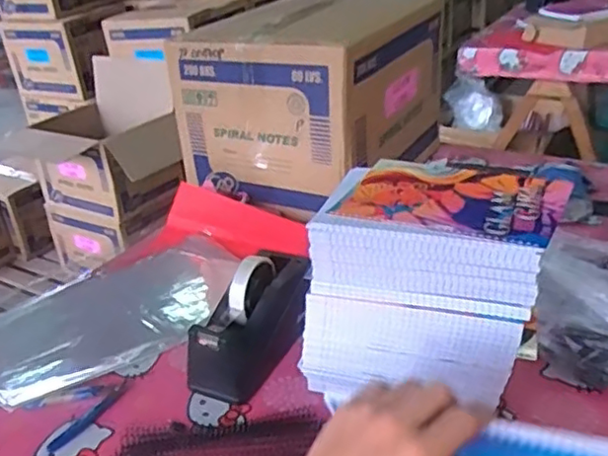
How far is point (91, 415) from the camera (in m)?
0.720
